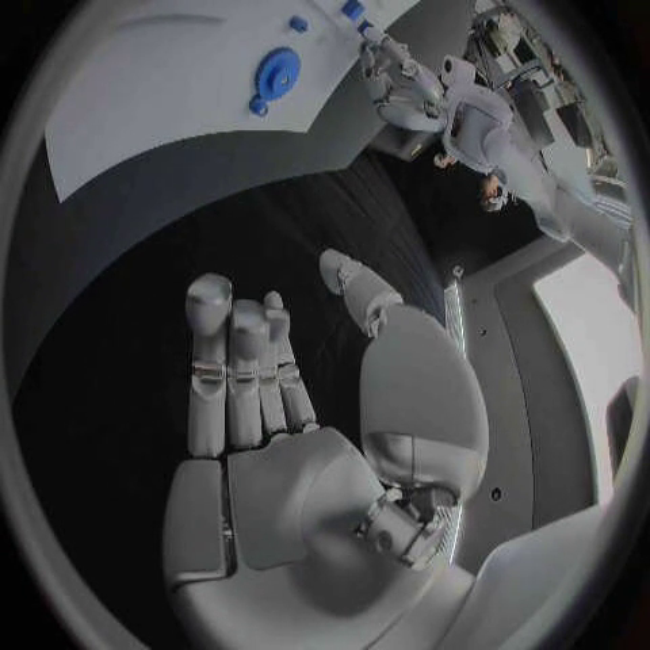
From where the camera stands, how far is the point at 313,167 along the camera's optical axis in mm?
489

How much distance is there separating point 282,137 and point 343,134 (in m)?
0.256

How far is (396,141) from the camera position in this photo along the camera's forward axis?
3.430 ft

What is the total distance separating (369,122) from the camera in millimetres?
436

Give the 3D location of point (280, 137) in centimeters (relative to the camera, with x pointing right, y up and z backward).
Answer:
(-7.2, 27.8, -26.8)

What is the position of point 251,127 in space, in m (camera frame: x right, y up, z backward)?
(-0.099, 0.228, -0.195)

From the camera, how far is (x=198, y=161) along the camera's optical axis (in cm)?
17.7

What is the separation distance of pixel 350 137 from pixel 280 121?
0.352 meters

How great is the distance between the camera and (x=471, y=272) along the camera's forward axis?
8.637 ft

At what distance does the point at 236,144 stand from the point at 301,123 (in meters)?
0.136

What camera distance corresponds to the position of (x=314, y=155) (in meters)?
0.425

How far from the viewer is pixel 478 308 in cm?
230.5

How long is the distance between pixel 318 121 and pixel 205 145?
0.825 feet

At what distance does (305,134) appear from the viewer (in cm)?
31.0

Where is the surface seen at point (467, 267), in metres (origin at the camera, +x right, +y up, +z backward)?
(2.694, 0.825, -2.618)

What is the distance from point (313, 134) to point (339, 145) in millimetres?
189

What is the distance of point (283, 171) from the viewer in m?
0.392

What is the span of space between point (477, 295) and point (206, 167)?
3.586 meters
